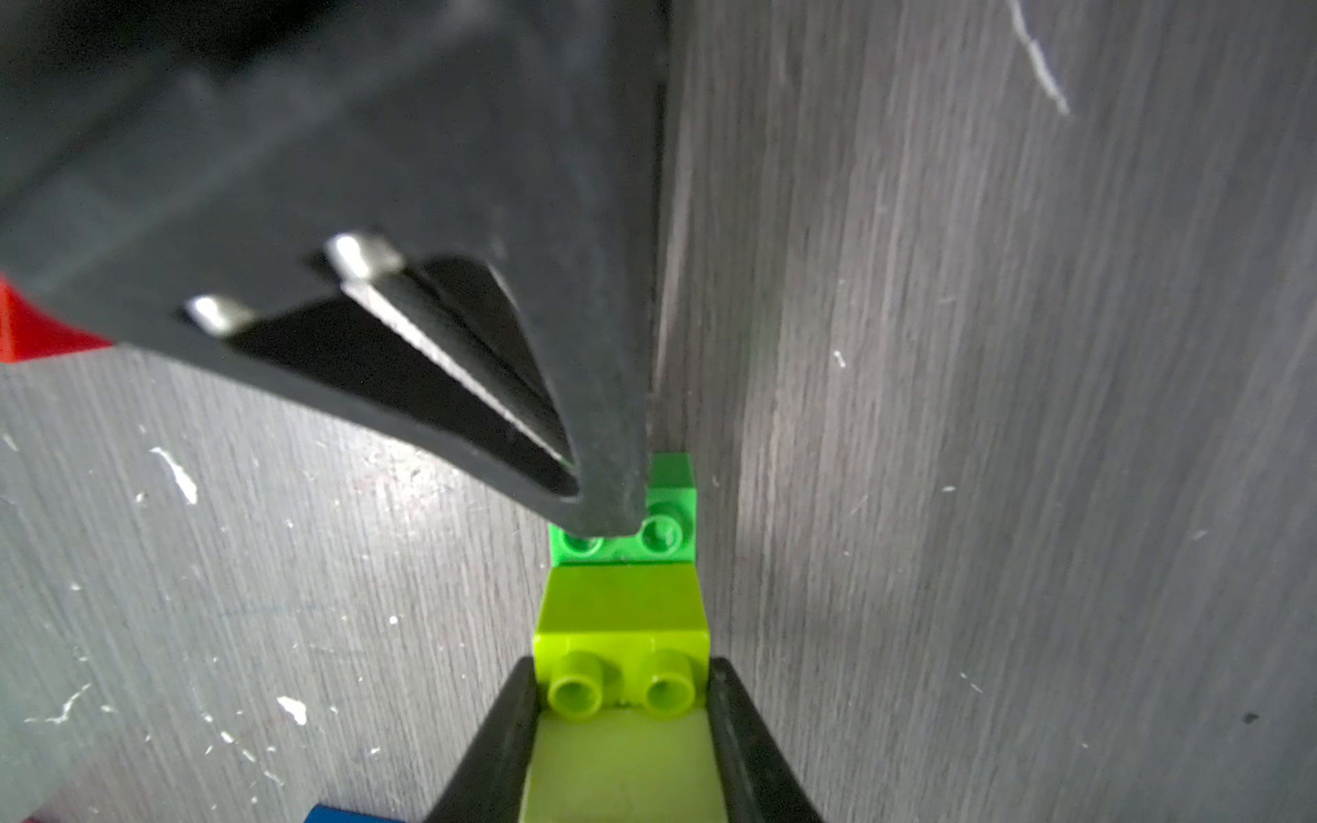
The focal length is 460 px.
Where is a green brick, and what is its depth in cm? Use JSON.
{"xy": [624, 624], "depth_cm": 8.5}
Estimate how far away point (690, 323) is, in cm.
10.2
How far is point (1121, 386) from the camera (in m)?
0.103
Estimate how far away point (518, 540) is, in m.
0.121
